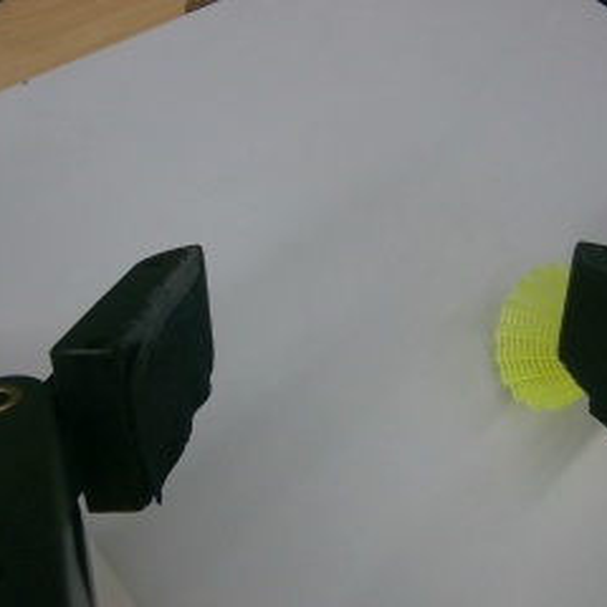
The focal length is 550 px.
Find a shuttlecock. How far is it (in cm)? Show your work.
Location: (534, 342)
Opposite edges: (526, 274), (542, 407)
Apparent size = √((542 − 526)² + (407 − 274)²) = 134 px
Real size ≈ 6.6 cm
Distance = focal length × real size / apparent size = 550 × 6.6 / 134 = 27.1 cm
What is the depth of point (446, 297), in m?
0.296
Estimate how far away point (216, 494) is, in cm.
23.0
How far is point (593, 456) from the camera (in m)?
0.266
